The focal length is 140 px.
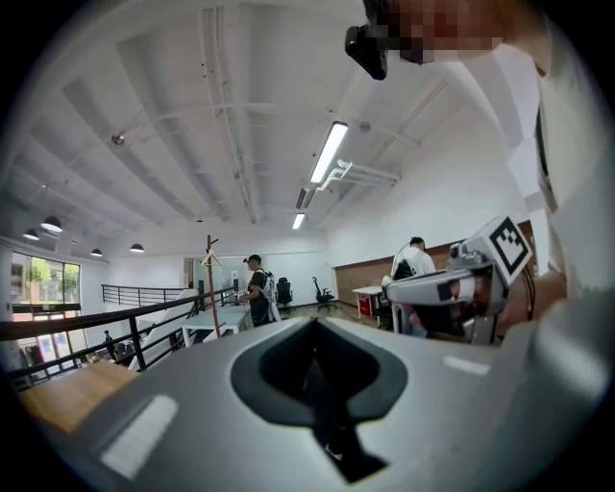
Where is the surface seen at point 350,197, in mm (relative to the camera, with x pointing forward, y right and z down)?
(3766, 1064, -1316)

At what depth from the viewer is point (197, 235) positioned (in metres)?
4.771

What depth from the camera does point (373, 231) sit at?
3.307 m

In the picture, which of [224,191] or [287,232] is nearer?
[224,191]

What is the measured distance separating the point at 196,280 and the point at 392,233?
266.00 inches

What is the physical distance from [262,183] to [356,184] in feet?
7.356

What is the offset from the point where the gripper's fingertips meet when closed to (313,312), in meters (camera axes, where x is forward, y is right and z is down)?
(4.363, 0.078, 2.134)

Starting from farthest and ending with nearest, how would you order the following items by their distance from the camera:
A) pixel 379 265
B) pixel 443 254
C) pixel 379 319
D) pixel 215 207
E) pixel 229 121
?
pixel 215 207
pixel 379 265
pixel 379 319
pixel 443 254
pixel 229 121

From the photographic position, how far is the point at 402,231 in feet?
8.124

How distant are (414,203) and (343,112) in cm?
182.1

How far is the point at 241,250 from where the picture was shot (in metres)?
5.183

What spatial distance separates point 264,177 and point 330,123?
1880mm

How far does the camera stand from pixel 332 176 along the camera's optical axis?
7.289 feet

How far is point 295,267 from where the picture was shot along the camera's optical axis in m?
5.554

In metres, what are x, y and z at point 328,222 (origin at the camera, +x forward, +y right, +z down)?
(5.622, 0.670, -0.916)

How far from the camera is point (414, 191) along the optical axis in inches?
82.60

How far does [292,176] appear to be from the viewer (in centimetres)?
313.4

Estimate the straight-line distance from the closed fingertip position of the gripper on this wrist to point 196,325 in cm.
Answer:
220.9

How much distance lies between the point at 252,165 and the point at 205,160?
3.303 feet

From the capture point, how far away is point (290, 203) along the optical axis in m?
4.385

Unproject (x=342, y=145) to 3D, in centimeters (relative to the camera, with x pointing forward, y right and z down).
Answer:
(219.8, 54.5, -174.1)

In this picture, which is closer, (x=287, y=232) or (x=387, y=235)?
(x=387, y=235)

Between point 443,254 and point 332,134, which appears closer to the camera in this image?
point 332,134

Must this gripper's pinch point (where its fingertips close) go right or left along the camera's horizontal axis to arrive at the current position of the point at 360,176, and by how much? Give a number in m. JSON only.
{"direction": "right", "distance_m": 0.838}

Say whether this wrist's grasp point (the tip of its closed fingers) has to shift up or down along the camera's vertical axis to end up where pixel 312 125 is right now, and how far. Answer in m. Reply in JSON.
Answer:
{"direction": "up", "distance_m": 1.905}

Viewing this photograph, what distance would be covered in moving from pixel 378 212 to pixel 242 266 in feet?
16.599

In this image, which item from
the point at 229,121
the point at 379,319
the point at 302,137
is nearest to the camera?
the point at 229,121
